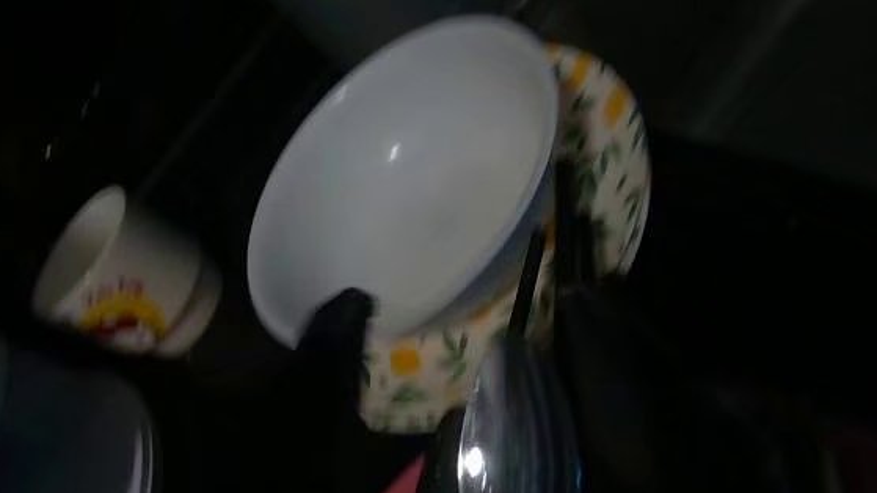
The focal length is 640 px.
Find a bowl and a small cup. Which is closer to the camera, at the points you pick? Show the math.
Bowl: at (410, 176), depth ≈ 31.3 cm
Small cup: at (121, 278), depth ≈ 34.9 cm
Depths: 31.3 < 34.9
Answer: bowl
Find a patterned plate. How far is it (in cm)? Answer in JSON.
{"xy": [418, 377], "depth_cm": 26.3}
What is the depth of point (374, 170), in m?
0.32
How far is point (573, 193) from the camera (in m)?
0.26
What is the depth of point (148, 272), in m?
0.36
